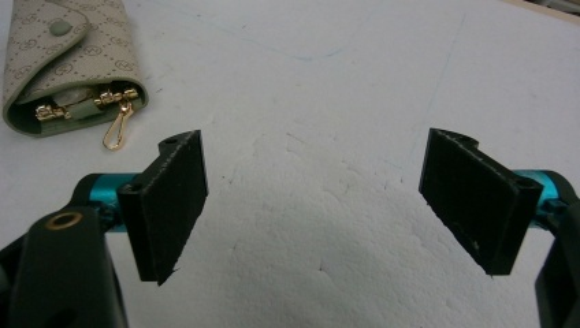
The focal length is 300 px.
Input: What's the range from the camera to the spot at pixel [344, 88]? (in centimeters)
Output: ~19.7 cm.
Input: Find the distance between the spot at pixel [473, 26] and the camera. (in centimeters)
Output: ~26.1 cm.
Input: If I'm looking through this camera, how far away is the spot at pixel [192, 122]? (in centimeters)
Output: ~16.7 cm.
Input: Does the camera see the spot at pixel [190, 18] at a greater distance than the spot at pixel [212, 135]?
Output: Yep.
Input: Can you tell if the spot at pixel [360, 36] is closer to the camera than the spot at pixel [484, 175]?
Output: Nope.
